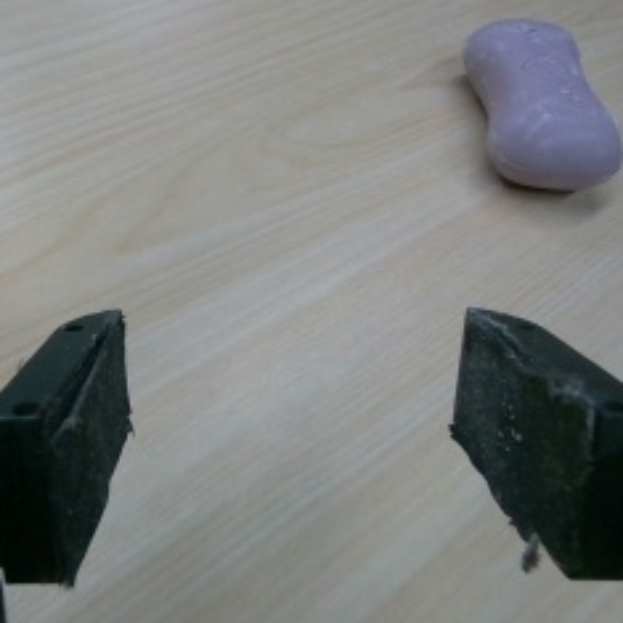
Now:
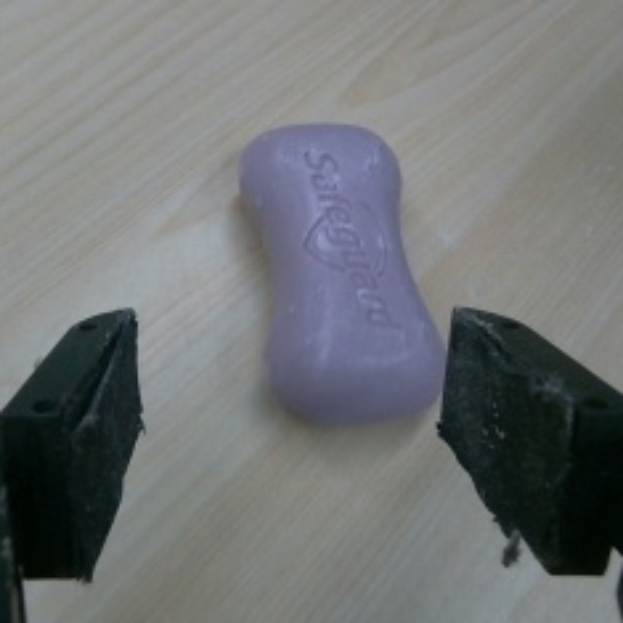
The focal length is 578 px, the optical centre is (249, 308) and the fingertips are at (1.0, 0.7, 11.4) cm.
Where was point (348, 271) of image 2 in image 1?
[553, 80]
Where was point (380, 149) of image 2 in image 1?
[567, 34]
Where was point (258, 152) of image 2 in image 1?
[480, 32]
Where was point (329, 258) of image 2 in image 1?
[538, 73]
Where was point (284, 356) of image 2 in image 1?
[507, 125]
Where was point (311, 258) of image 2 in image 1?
[525, 73]
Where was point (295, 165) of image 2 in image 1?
[511, 30]
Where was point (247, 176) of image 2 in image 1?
[471, 46]
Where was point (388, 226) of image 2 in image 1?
[576, 66]
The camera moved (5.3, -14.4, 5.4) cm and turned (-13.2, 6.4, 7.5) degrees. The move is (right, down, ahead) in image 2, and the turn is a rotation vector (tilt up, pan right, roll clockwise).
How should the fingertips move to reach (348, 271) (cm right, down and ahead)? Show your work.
Same point in image 1: (553, 80)
Lens distortion: small
Without the rotation = (553, 80) rotated by (13.2, -6.4, -7.5) degrees = (466, -114)
Parallax in y = -114 - 271 = -385 px
Pixels from centre = -114 - 308 = -422 px
Depth = (focal length * move down - pixels from centre * move ahead) / parallax = (578 * (-14.4) - (-422) * 5.4) / (-385) = (-8323.2 - (-2278.8)) / (-385) = -6044.4 / (-385) = 15.7 cm
Right of the camera = (x - centre x) * depth / focal length = (348 - 249) * 15.7 / 578 = 2.7 cm
Down from the camera = (y - centre y) * depth / focal length = (271 - 308) * 15.7 / 578 = -1.0 cm
From the fingertips = (right, down, depth) - fingertips = (2.7, -1.0, 15.7) - (1.0, 0.7, 11.4) = (1.7, -1.7, 4.3) cm
Between the fingers? no
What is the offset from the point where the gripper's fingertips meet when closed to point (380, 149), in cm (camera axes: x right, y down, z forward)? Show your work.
Same point in image 1: (567, 34)
Lens distortion: small
Without the rotation = (567, 34) rotated by (13.2, -6.4, -7.5) degrees = (479, -173)
Parallax in y = -173 - 149 = -322 px
Pixels from centre = -173 - 308 = -481 px
Depth = (focal length * move down - pixels from centre * move ahead) / parallax = (578 * (-14.4) - (-481) * 5.4) / (-322) = (-8323.2 - (-2597.4)) / (-322) = -5725.8 / (-322) = 17.8 cm
Right of the camera = (x - centre x) * depth / focal length = (380 - 249) * 17.8 / 578 = 4.0 cm
Down from the camera = (y - centre y) * depth / focal length = (149 - 308) * 17.8 / 578 = -4.9 cm
From the fingertips = (right, down, depth) - fingertips = (4.0, -4.9, 17.8) - (1.0, 0.7, 11.4) = (3.0, -5.6, 6.4) cm
Between the fingers? no
